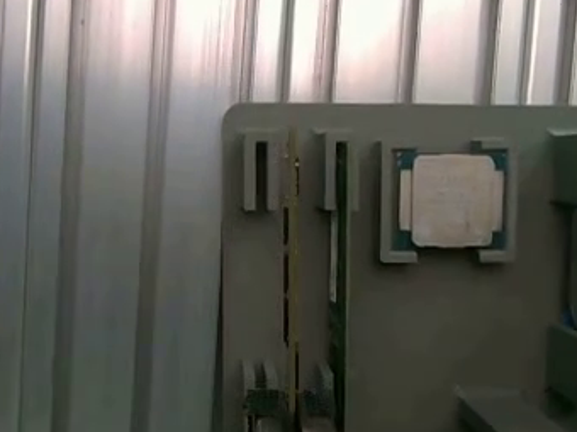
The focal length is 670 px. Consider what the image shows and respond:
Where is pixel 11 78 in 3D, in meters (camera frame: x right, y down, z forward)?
(-0.133, -0.066, 0.310)

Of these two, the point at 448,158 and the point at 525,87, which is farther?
the point at 525,87

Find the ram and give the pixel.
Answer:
(294,282)

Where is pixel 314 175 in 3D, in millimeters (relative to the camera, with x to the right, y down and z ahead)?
(12, -19, 320)

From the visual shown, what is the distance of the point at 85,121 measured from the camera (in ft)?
1.04

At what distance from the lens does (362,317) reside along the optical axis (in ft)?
1.08

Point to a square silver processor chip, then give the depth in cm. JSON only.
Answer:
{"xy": [450, 202], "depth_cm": 31.6}

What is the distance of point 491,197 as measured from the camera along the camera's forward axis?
1.045 feet

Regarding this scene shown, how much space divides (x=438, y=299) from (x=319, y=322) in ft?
0.20

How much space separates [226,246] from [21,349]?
113 mm

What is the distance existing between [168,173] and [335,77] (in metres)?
0.09

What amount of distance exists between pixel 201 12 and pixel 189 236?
0.11m

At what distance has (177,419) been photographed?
330 mm

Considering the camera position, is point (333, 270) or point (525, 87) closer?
point (333, 270)

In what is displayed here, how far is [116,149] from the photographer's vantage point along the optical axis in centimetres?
31.8

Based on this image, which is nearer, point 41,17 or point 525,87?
point 41,17

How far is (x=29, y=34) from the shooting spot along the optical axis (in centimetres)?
31.0

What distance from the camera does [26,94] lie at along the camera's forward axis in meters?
0.31

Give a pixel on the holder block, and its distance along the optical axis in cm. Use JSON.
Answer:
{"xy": [418, 346], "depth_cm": 33.3}

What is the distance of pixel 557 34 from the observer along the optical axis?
1.109 feet
